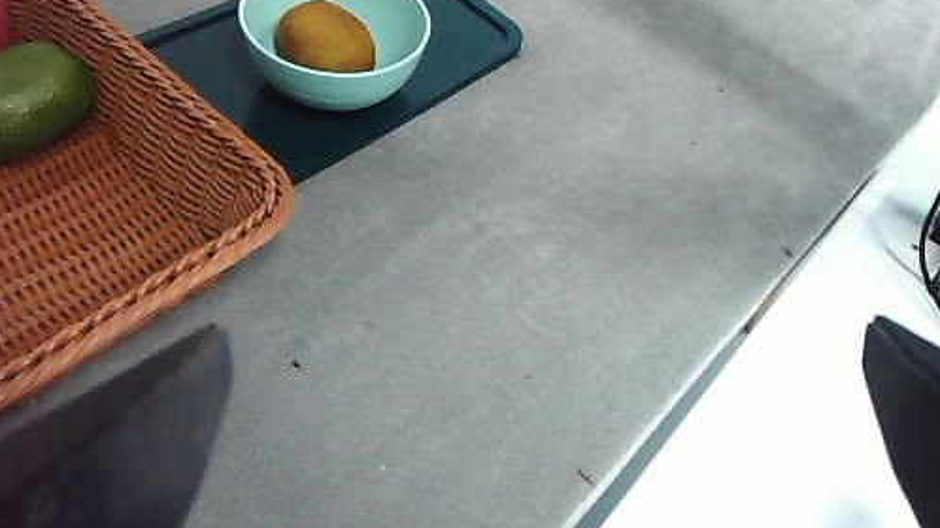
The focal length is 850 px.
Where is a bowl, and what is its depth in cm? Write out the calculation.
Location: (333, 87)
Edges: (244, 35), (429, 35)
Span in the image = 429 - 244 = 185 px
Real span ≈ 11.8 cm
Distance = focal length * real span / span in the image = 850 * 11.8 / 185 = 54.2 cm
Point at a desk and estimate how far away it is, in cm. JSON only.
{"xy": [650, 119], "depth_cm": 63.8}
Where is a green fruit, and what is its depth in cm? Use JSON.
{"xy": [14, 102], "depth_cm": 45.4}
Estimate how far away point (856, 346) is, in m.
0.526
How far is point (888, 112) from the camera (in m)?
0.709
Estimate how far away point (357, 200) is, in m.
0.528
